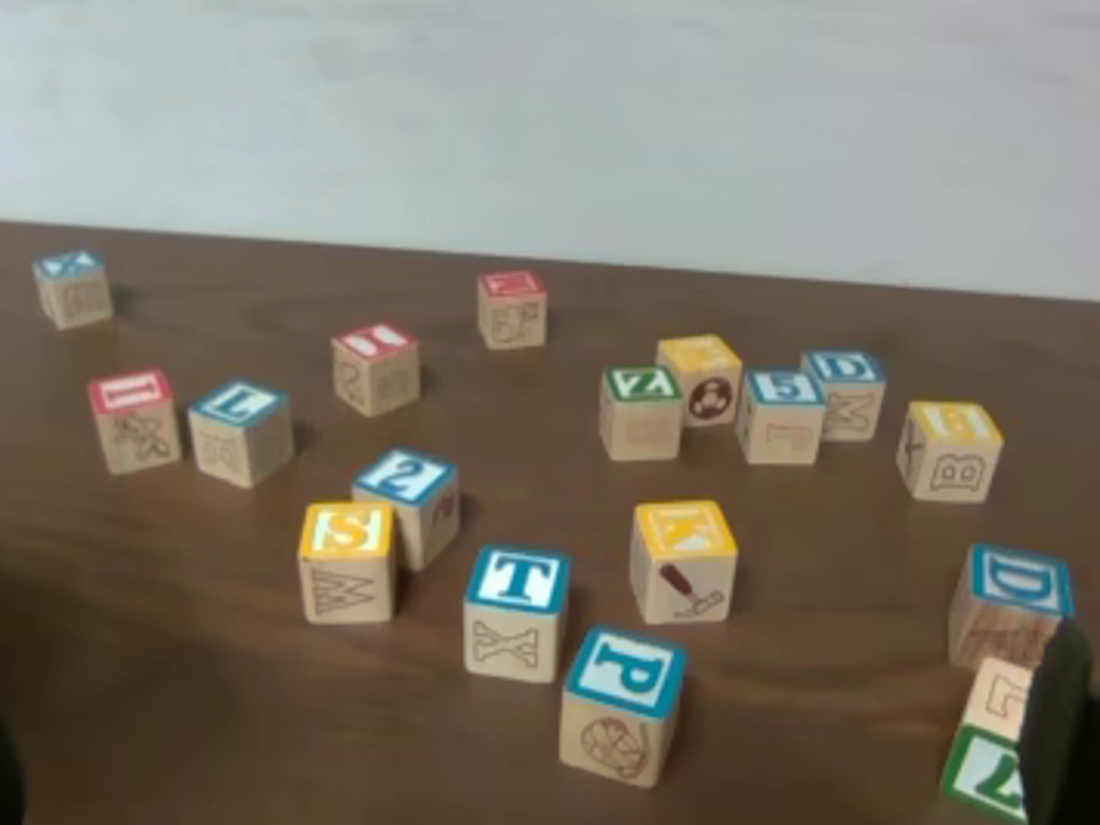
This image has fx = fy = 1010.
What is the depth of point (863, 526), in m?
0.403
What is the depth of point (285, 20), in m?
0.571
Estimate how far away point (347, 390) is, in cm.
46.4
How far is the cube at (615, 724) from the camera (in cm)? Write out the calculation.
Actual size ≈ 4.2 cm
Edge pixels: (604, 775), (636, 636)
Size in pixels = sqrt((636 - 604)^2 + (775 - 636)^2) = 143 px
Depth = focal length * actual size / size in pixels = 1010 * 4.2 / 143 = 29.7 cm
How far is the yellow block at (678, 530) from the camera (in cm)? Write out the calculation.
Actual size ≈ 2.9 cm
Edge pixels: (645, 533), (728, 526)
Size in pixels = sqrt((728 - 645)^2 + (533 - 526)^2) = 83 px
Depth = focal length * actual size / size in pixels = 1010 * 2.9 / 83 = 35.3 cm
